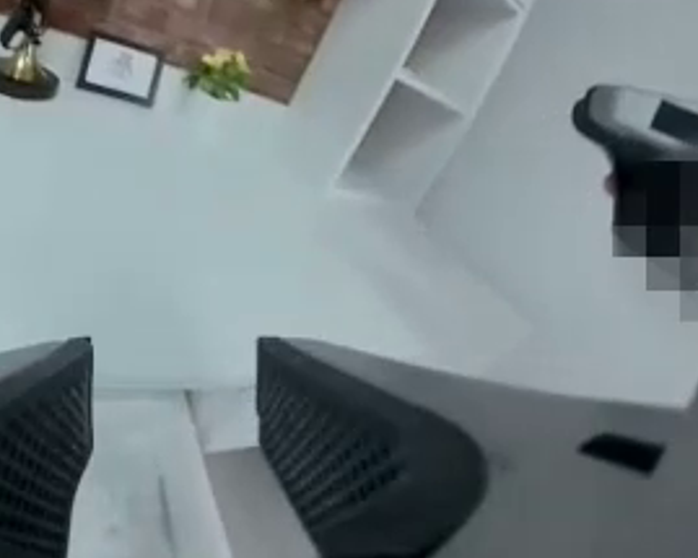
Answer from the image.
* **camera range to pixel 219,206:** 0.49 m.
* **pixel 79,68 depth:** 0.49 m.
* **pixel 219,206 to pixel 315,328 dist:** 0.20 m.
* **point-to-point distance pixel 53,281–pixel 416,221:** 0.80 m.
